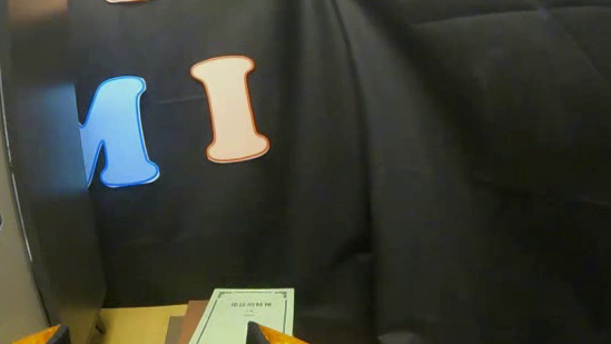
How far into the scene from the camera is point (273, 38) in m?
0.932

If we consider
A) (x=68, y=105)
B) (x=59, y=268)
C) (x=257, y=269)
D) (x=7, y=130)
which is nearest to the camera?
(x=7, y=130)

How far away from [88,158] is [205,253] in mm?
416

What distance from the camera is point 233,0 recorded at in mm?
902

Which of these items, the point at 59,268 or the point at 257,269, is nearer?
the point at 59,268

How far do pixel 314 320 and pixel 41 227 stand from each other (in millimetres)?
831

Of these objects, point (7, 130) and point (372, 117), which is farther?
point (372, 117)

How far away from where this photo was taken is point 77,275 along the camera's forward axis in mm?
468

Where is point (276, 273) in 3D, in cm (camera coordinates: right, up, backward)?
(-6.7, -31.6, -96.5)

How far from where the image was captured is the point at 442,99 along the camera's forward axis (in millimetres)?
767

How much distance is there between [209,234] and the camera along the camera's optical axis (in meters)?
0.898

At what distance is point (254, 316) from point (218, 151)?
48.6cm

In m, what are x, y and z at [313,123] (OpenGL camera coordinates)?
(0.025, 0.142, -0.939)

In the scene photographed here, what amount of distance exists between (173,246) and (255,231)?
22.4 cm

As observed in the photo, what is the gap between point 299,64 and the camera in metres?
0.943

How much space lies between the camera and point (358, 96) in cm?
91.5

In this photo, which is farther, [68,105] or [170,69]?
[170,69]

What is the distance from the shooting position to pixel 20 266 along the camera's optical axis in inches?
11.65

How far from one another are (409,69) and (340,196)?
400 mm

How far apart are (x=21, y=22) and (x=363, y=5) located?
2.643 ft

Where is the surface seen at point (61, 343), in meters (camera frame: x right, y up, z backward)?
(-0.087, -0.078, -0.099)

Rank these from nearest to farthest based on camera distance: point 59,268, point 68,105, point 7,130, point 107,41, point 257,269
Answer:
point 7,130 < point 59,268 < point 68,105 < point 107,41 < point 257,269

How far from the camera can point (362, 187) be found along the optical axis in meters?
0.925
